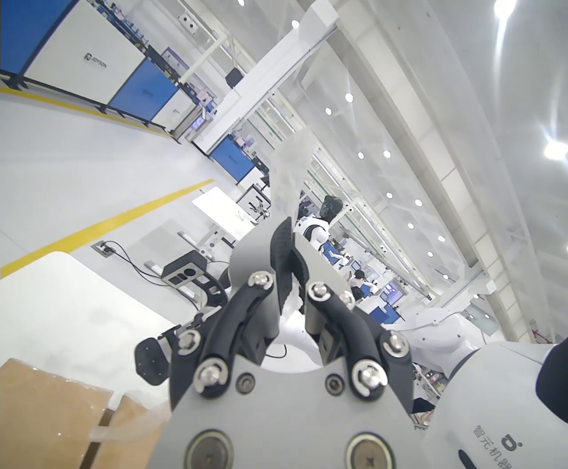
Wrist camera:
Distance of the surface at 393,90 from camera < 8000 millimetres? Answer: yes
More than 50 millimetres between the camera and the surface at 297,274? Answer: yes
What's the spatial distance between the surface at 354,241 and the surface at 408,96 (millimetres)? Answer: It comes to 3673 millimetres.
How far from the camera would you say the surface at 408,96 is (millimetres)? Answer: Around 3925 millimetres.
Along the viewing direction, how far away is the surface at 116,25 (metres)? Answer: Roughly 2.045 metres from the viewpoint.
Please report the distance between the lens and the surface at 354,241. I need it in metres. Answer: Maybe 6.197 metres.
